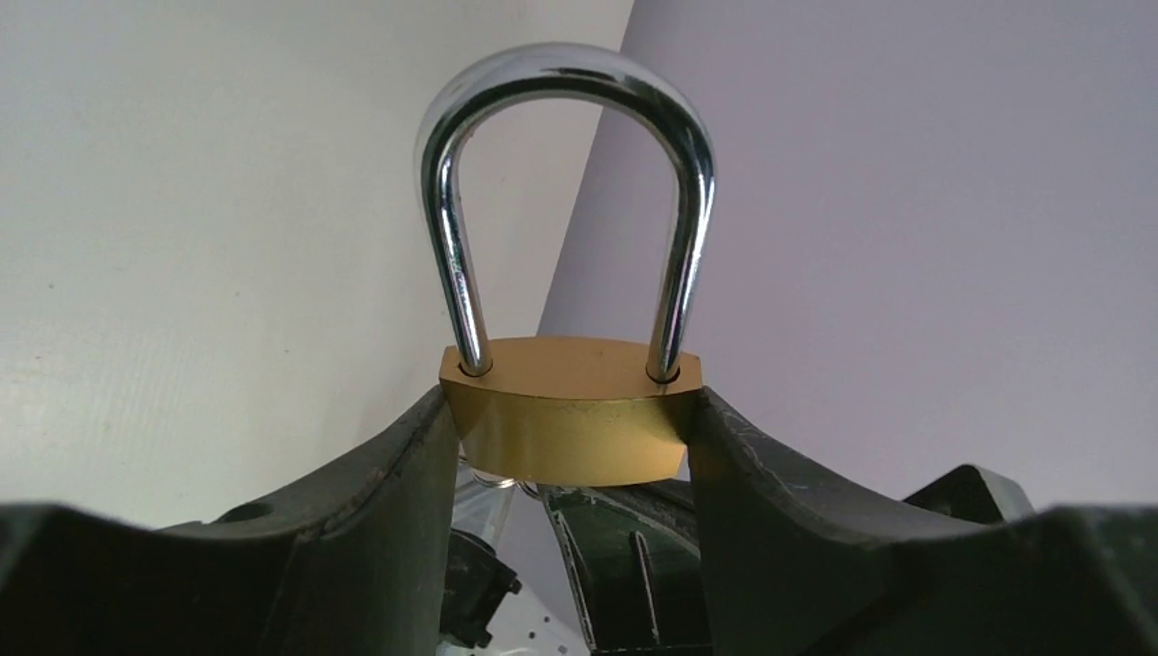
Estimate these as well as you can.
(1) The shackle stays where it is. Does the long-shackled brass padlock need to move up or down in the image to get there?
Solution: up
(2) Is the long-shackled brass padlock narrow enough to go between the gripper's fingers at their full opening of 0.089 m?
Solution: yes
